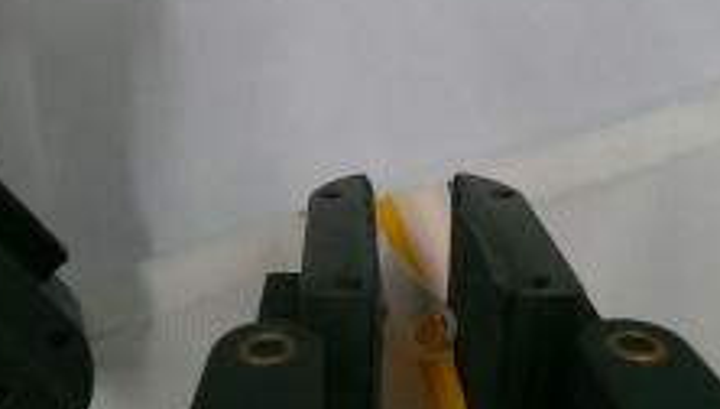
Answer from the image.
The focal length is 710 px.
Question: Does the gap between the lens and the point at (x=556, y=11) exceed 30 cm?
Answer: No

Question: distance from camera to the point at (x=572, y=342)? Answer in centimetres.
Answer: 6.9 cm

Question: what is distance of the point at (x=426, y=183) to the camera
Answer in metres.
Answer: 0.134 m

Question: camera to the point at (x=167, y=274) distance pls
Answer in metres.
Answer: 0.128 m

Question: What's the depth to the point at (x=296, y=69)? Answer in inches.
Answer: 5.7 in

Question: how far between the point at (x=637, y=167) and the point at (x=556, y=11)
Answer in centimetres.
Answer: 4.0 cm

